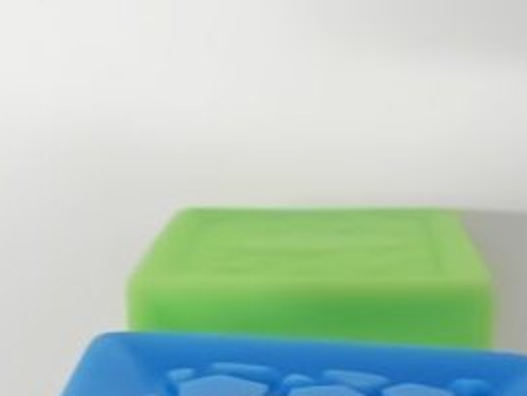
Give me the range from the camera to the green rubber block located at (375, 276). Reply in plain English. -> The green rubber block located at (375, 276) sits 14.6 centimetres from the camera.
